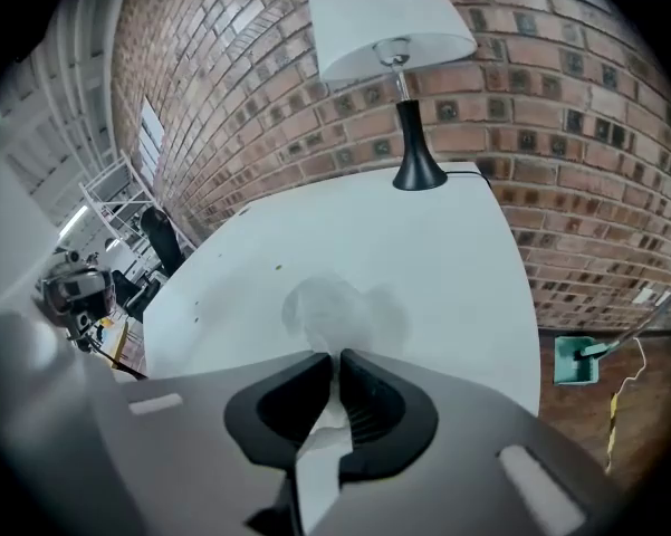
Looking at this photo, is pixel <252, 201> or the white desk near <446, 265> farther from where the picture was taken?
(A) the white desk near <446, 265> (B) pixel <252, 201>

B

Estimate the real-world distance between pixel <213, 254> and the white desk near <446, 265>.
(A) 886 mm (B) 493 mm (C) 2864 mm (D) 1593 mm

B

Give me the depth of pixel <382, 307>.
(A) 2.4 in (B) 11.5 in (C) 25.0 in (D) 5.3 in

D

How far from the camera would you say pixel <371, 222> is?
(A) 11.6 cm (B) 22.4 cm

B

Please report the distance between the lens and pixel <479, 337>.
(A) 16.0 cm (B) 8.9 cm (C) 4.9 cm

B

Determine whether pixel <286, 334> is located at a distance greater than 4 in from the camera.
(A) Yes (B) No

A

